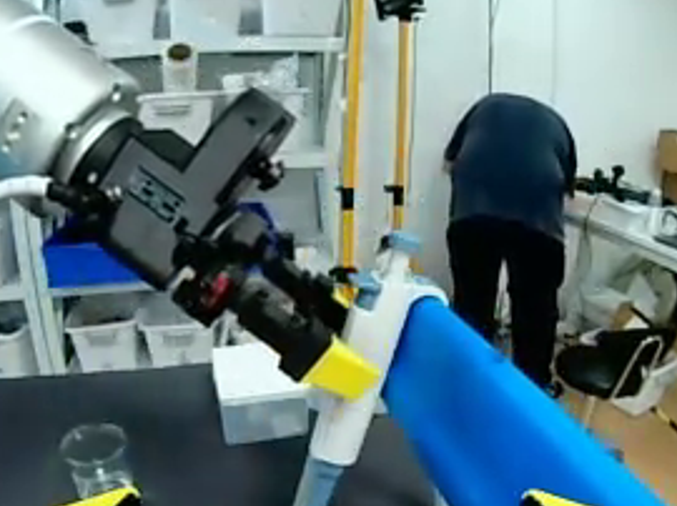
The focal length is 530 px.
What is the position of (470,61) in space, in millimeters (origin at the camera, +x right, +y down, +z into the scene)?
(639, -952, 2432)

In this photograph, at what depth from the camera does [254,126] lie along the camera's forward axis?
0.815 ft

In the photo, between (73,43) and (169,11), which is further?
(169,11)

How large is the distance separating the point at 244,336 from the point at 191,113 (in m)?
0.885

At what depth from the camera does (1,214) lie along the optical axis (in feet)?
6.071

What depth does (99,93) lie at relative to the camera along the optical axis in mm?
246

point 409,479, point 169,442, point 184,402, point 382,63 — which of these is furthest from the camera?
point 382,63

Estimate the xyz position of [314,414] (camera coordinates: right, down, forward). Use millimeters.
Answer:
(-29, 193, 614)

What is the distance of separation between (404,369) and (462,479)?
8.4 cm

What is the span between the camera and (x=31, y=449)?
20.94 inches

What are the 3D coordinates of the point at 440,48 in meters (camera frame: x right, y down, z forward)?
(0.482, -0.988, 2.382)

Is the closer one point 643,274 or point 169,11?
point 169,11

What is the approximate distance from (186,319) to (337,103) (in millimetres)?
1094

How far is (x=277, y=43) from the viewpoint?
1.719m

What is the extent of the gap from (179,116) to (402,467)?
4.662 ft

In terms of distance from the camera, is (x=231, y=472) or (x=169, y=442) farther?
(x=169, y=442)

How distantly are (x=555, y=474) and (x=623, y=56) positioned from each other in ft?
10.539

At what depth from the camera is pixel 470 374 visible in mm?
225

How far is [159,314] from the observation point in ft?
6.768

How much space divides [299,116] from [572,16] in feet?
5.886

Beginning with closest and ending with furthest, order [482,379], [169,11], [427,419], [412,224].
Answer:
1. [482,379]
2. [427,419]
3. [169,11]
4. [412,224]

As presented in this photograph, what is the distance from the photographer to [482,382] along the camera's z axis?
215mm

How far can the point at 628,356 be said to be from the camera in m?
1.370
